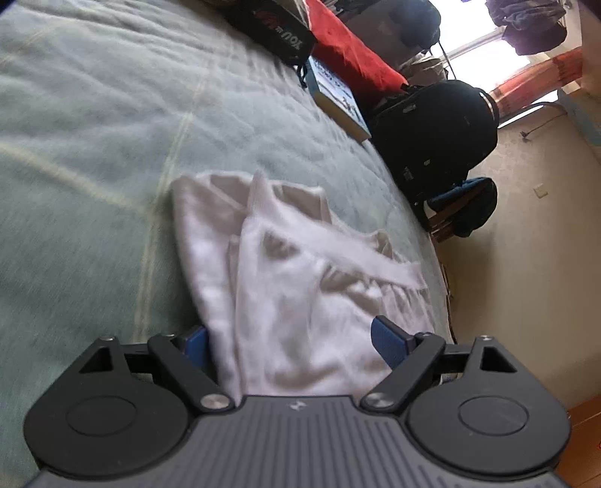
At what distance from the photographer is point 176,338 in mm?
101

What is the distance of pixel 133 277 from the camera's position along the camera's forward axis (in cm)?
11.7

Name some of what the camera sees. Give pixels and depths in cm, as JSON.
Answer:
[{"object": "shirt", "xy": [351, 313], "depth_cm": 23.9}]

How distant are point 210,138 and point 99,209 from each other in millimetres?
120

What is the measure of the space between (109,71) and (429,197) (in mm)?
907

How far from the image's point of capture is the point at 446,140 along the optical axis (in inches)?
27.93

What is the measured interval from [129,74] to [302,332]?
23.4 centimetres

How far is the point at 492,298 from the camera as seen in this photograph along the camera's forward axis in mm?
1442

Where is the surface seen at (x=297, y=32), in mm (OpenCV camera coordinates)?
(0, -452, 443)

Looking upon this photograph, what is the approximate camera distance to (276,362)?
148mm

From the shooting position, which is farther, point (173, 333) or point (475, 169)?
point (475, 169)

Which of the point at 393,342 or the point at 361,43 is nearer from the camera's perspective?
the point at 393,342

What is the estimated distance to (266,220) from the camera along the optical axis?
0.616 feet

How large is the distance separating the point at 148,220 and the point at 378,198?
1.451ft

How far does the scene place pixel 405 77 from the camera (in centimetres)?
169.3

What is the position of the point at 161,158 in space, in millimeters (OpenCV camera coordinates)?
(-87, -61, 158)

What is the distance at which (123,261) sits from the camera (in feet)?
0.38

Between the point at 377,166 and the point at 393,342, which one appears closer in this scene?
the point at 393,342
